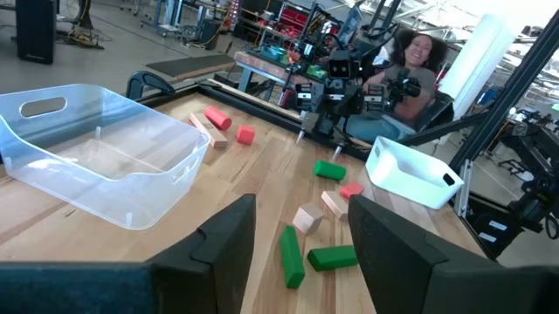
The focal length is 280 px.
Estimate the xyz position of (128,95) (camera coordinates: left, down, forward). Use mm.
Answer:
(352, -149, 650)

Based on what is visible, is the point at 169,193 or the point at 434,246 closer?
the point at 434,246

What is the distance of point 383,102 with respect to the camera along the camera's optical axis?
1.871 feet

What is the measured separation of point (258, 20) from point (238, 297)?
208.45 inches

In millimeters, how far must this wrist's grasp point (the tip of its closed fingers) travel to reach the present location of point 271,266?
246

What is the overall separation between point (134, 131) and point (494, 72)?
212.37 inches

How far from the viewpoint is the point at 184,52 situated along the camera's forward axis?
16.284ft

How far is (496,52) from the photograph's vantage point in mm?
4140

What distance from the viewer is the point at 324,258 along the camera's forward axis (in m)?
0.35

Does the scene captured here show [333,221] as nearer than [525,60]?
Yes

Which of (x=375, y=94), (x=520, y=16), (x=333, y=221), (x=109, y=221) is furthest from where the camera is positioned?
(x=520, y=16)

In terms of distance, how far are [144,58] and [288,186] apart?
4.50 m

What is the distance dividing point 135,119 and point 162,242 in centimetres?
19.3

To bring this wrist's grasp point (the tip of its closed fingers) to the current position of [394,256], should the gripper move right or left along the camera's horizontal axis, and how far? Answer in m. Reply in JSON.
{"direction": "right", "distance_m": 0.020}

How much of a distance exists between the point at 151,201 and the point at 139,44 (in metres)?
5.35

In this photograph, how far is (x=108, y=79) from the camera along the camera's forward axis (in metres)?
3.08

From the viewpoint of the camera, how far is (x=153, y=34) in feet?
17.24

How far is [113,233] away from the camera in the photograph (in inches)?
11.52

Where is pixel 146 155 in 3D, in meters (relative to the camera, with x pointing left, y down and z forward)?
(0.208, -0.006, 0.434)

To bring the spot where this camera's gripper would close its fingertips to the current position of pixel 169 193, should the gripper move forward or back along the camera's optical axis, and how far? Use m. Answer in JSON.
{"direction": "forward", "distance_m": 0.211}

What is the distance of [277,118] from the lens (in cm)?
78.6

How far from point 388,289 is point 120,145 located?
450mm

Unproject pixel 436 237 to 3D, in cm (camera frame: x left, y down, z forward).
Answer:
(-4.0, 2.0, 7.2)

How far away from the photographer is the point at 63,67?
115.26 inches

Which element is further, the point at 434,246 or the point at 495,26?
the point at 495,26

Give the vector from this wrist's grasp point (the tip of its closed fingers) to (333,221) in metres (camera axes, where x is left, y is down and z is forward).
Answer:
(-0.075, 0.082, 0.355)

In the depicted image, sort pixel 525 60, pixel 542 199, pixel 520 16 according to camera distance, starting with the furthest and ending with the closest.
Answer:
1. pixel 520 16
2. pixel 542 199
3. pixel 525 60
